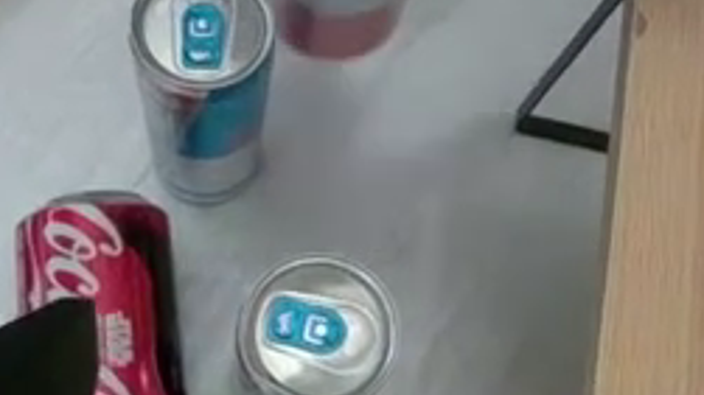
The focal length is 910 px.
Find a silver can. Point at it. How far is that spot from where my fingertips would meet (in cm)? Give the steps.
Where the fingertips would meet: at (411, 335), depth: about 11.0 cm
Silver can: at (203, 37), depth: about 32.2 cm
Forward = object depth - fingertip depth = 32.2 - 11.0 = 21.2 cm
Right of the fingertips: about -5.4 cm
Down from the fingertips: about -6.8 cm
Straight-line distance = sqrt(forward^2 + right^2 + down^2) = sqrt(21.2^2 + (-5.4)^2 + (-6.8)^2) = 22.9 cm
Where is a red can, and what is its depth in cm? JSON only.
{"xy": [91, 242], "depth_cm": 36.1}
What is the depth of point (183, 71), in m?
0.32
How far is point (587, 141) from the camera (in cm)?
47.3
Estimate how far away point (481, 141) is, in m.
0.47
